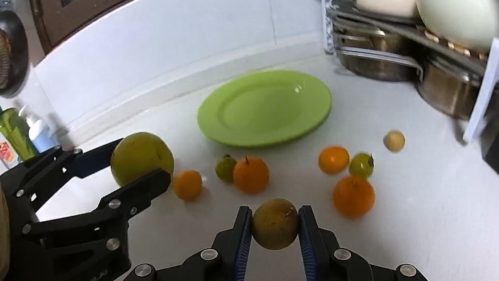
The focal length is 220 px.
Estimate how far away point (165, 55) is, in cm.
41.2
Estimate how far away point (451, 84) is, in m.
0.266
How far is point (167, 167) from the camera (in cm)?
14.4
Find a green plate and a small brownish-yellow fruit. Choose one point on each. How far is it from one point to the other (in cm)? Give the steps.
Green plate: pixel (264, 108), depth ≈ 36.9 cm
Small brownish-yellow fruit: pixel (275, 223), depth ≈ 10.6 cm
Gap across the image ≈ 10.9 cm
Depth gap = 36.9 − 10.6 = 26.3 cm
Distance = √(gap across the image² + depth gap²) = √(10.9² + 26.3²) = 28.5 cm
